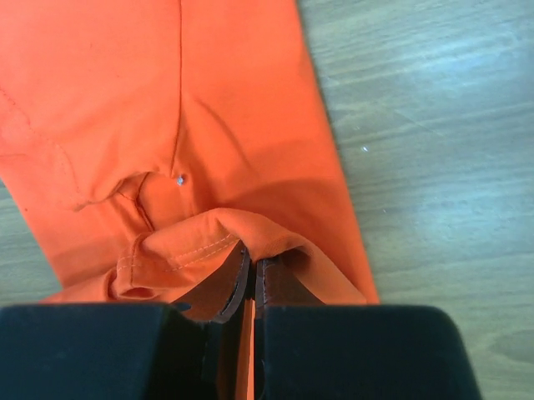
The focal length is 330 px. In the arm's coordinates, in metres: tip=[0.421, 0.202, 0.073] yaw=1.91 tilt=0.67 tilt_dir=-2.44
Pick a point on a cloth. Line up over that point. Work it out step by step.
Cloth: at (165, 137)
Spot straight below the gripper: (276, 222)
Error right in the image ≈ -0.060 m
Error up in the image ≈ 0.046 m
Image right, in the arm's axes = (cos(yaw), sin(yaw)) = (cos(1.91), sin(1.91)) = (-0.333, 0.943)
Image up, in the arm's axes = (-sin(yaw), cos(yaw)) = (-0.943, -0.333)
Move = error right · image right + error up · image up = -0.060 · (-0.333, 0.943) + 0.046 · (-0.943, -0.333) = (-0.023, -0.072) m
Goal = tip + move = (0.421, 0.202) + (-0.023, -0.072) = (0.398, 0.130) m
Length of the move = √((-0.023)² + (-0.072)²) = 0.076 m
Lined up already (within 0.02 m)? 0.076 ≥ 0.02, so no
